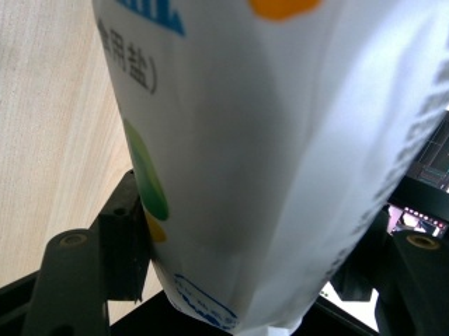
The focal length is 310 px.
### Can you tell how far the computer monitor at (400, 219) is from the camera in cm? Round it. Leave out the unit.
89

